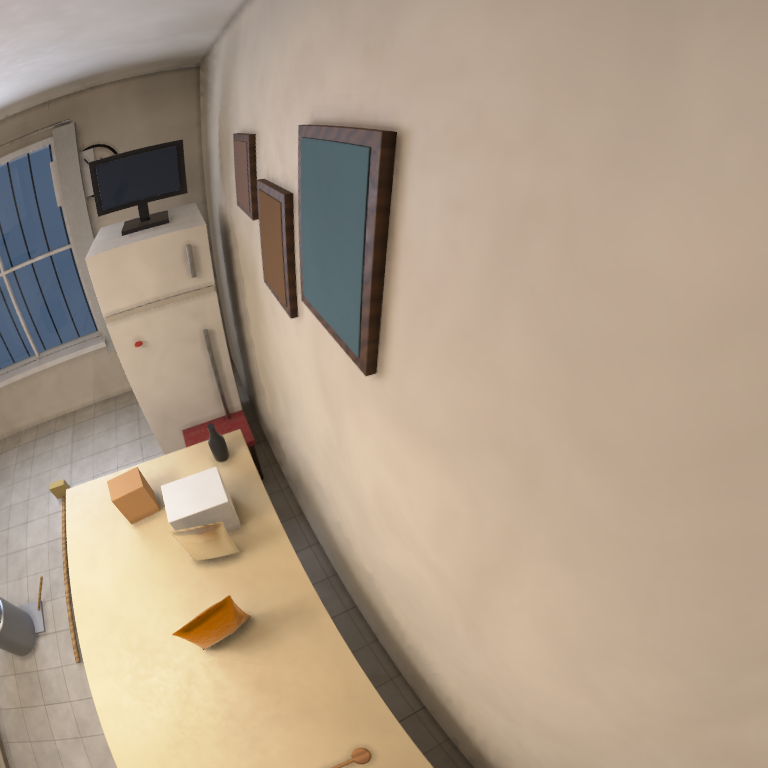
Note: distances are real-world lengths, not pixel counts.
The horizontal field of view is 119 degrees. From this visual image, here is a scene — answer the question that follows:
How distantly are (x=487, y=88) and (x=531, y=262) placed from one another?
0.20m

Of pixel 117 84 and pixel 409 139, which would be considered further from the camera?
pixel 117 84

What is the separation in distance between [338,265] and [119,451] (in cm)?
300.4

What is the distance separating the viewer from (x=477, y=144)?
13.45 inches

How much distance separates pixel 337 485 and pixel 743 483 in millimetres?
1237

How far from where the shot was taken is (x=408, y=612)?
1.09 metres

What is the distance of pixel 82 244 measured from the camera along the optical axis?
205.5 cm

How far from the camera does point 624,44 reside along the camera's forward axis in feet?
0.53

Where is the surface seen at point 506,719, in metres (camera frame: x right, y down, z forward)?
(0.343, 0.938, 0.694)

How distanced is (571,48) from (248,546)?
1.80m

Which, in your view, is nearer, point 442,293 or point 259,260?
point 442,293

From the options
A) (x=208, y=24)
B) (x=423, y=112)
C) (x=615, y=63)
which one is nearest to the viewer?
(x=615, y=63)

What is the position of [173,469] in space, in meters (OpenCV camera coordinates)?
(-1.122, 0.456, 1.721)

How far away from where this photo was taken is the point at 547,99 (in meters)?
0.25

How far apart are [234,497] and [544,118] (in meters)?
1.83

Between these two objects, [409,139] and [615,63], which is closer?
[615,63]

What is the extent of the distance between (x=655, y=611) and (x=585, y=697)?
0.31 metres

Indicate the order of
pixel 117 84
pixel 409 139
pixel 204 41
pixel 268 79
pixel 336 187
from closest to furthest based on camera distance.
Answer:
pixel 409 139 < pixel 336 187 < pixel 268 79 < pixel 204 41 < pixel 117 84

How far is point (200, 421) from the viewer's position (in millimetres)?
2327

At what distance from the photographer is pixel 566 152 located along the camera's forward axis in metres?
0.26

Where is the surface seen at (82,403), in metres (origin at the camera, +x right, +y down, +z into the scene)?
(-3.024, 0.196, 2.854)

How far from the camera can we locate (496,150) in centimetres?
32.5

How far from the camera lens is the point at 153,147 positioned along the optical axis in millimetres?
1412
